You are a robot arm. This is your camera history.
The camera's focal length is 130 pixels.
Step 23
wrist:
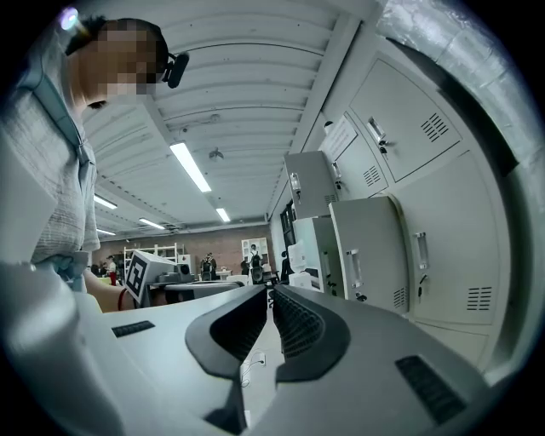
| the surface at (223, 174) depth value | 2.50 meters |
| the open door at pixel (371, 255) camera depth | 0.31 meters |
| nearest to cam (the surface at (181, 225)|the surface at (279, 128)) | the surface at (279, 128) |
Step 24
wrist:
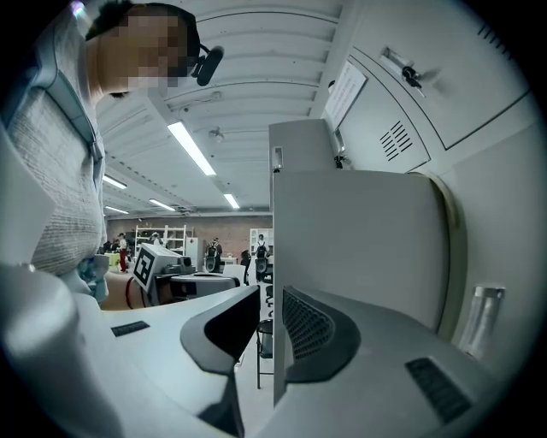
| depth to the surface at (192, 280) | 0.16 meters |
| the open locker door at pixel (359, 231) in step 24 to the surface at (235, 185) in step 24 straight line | 3.61 meters |
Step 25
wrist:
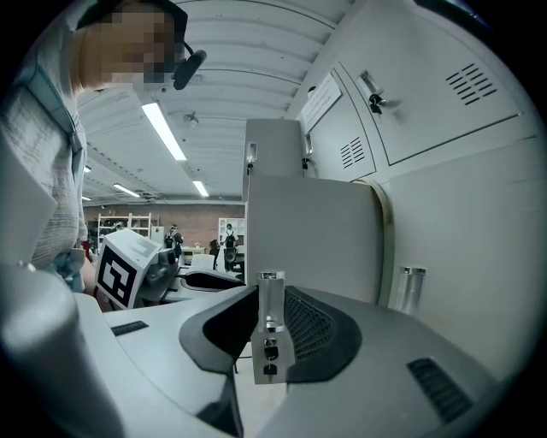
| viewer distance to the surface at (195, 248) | 4.33 meters |
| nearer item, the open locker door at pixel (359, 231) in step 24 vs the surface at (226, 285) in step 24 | the open locker door at pixel (359, 231) in step 24 |
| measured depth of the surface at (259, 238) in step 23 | 4.97 meters |
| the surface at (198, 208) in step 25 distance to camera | 4.40 meters |
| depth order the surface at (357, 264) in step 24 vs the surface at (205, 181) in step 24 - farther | the surface at (205, 181) in step 24 |
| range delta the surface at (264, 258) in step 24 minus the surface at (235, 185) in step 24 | 0.76 meters |
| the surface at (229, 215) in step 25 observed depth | 4.66 meters |
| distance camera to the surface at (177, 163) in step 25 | 2.49 meters |
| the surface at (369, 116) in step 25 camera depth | 0.20 meters |
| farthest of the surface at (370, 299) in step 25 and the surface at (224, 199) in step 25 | the surface at (224, 199) in step 25 |
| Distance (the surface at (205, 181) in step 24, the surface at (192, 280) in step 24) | 3.59 meters |
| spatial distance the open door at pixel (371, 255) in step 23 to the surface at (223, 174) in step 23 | 2.74 meters |
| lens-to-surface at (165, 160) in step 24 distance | 2.10 meters |
